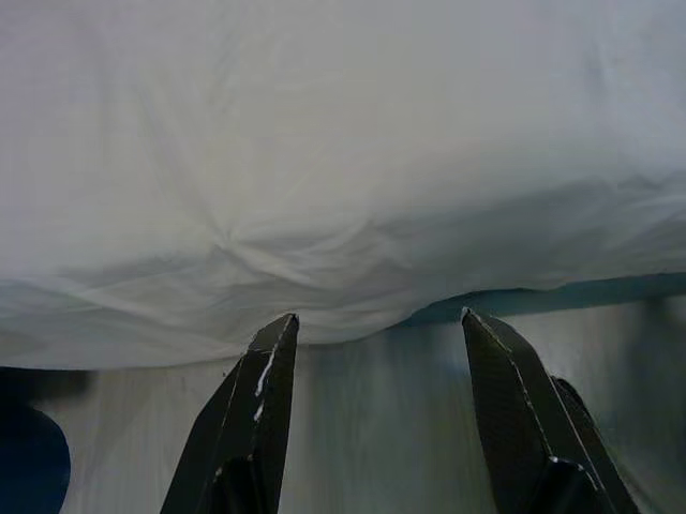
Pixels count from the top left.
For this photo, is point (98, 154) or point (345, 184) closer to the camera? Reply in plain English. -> The nearer to the camera, of point (98, 154) and point (345, 184), is point (345, 184).
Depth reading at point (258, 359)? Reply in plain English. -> Relative to the camera, point (258, 359) sits at a depth of 0.086 metres.
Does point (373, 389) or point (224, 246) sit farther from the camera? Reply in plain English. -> Of point (373, 389) and point (224, 246), the one sitting further away is point (373, 389).
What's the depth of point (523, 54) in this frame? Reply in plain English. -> Point (523, 54) sits 0.244 metres from the camera.
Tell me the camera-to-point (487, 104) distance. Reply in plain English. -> The camera sees point (487, 104) at a depth of 0.241 metres.
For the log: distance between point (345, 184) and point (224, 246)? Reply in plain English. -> The 3D distance between point (345, 184) and point (224, 246) comes to 0.080 metres.
